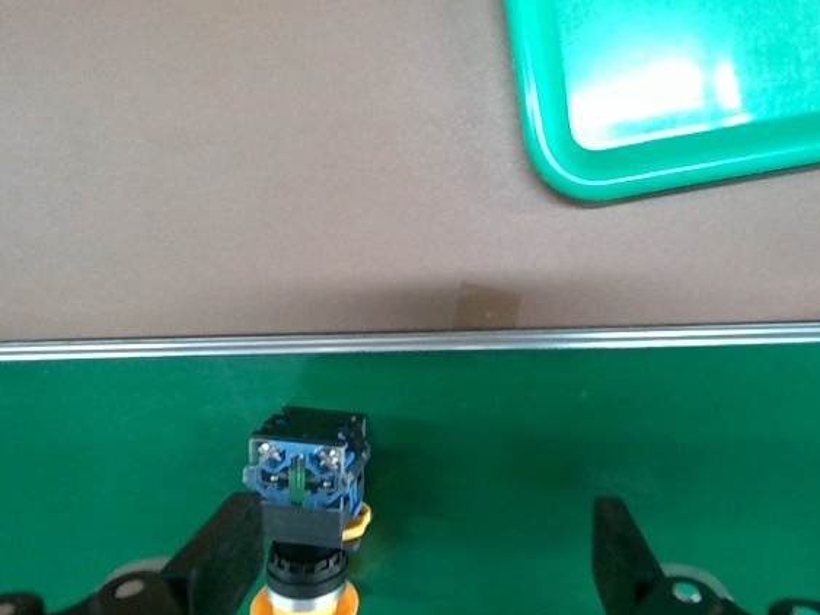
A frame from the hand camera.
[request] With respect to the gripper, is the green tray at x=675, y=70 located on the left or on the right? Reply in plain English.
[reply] Relative to my fingers, the green tray at x=675, y=70 is on my right.
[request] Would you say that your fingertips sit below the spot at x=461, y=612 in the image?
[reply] No.
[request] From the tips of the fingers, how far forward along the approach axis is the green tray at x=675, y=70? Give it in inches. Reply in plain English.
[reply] Ignoring sideways offset, the green tray at x=675, y=70 is ahead of the fingertips along the gripper's pointing direction by 3.8 in.
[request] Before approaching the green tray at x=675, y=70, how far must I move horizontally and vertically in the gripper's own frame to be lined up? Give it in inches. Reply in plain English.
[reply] In the tool frame, pointing the fingers straight at the green tray at x=675, y=70 calls for a shift of 4.0 in right and 6.0 in up.
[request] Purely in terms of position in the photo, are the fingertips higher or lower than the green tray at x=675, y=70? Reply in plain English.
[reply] The fingertips are lower in the photo.
